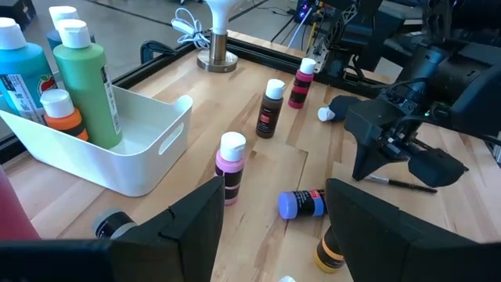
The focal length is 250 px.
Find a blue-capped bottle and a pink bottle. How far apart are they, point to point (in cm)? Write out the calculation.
Blue-capped bottle: at (301, 204), depth ≈ 31.0 cm
Pink bottle: at (231, 166), depth ≈ 28.0 cm
Offset across the image ≈ 9.7 cm
Depth offset = 31.0 − 28.0 = 3.0 cm
Distance = √(offset across the image² + depth offset²) = √(9.7² + 3.0²) = 10.2 cm
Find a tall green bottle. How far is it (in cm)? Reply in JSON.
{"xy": [84, 74], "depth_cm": 28.3}
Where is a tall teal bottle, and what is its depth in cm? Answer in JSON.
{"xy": [19, 74], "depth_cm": 25.6}
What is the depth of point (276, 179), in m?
0.38
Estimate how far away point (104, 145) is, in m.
0.35
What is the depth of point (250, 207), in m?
0.33
